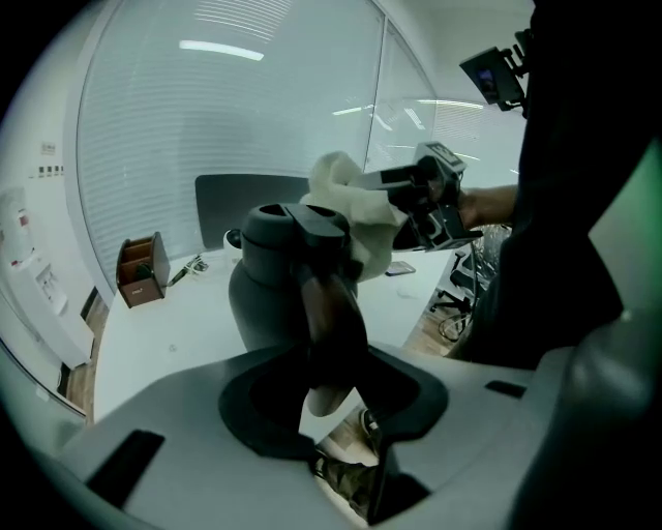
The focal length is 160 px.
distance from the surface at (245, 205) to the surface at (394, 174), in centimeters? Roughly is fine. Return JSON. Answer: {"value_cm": 50}
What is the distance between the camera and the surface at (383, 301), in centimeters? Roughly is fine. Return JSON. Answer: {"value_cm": 37}
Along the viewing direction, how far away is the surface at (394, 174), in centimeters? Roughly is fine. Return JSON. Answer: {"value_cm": 16}
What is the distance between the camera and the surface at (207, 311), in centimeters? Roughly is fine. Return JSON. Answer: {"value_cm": 27}
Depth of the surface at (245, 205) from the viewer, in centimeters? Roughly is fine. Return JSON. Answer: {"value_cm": 48}
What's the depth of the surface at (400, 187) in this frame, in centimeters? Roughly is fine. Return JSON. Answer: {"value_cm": 16}
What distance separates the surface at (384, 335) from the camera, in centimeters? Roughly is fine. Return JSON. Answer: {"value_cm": 28}
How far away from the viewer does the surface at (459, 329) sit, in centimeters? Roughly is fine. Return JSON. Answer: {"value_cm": 126}
